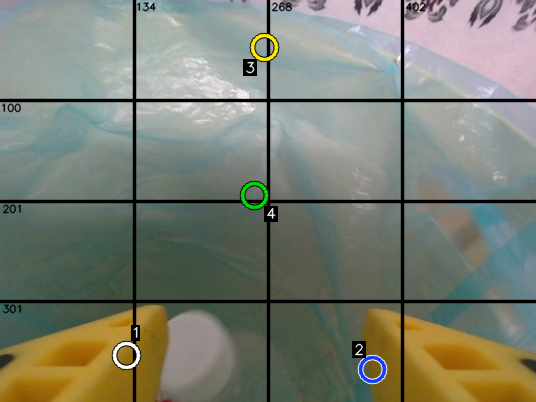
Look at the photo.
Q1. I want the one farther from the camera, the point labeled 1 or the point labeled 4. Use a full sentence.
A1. Of the point labeled 1 and the point labeled 4, the one farther from the camera is the point labeled 4.

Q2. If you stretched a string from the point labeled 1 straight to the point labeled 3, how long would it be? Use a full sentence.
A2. The segment joining the point labeled 1 and the point labeled 3 has a length of 5.4 in.

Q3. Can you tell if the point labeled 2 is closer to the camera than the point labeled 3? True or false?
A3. true

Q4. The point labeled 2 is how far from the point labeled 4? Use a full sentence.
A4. Going straight from the point labeled 4 to the point labeled 2 covers 4.5 in.

